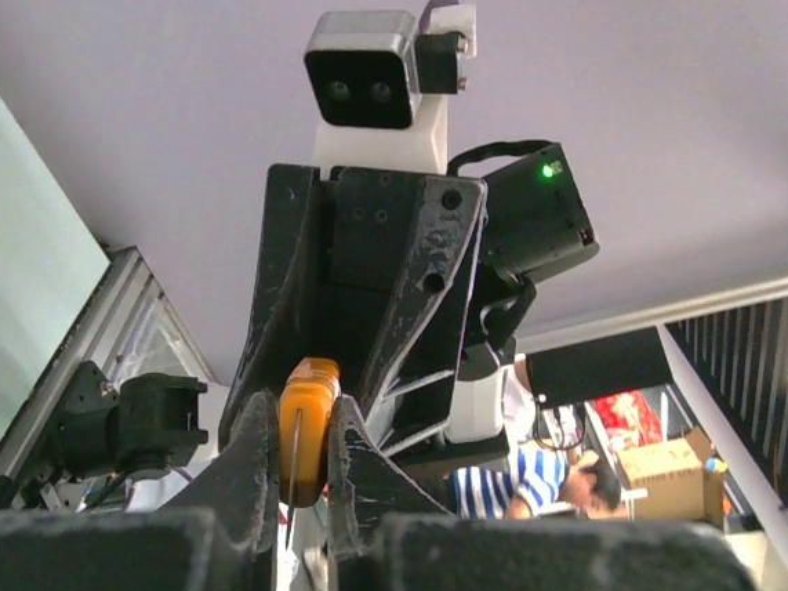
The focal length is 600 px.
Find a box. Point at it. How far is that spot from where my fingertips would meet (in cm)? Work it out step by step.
Where the fingertips would meet: pixel (306, 403), depth ≈ 14.9 cm
Box: pixel (663, 466), depth ≈ 391.0 cm
Forward = object depth − fingertip depth = 391.0 − 14.9 = 376.1 cm
Right of the fingertips ≈ 230.8 cm
Down from the fingertips ≈ 86.6 cm
Straight-line distance = √(forward² + right² + down²) = √(376.1² + 230.8² + 86.6²) = 449.7 cm
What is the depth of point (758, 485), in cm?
357.8
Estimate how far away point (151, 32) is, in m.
0.621
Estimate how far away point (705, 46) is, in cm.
58.6
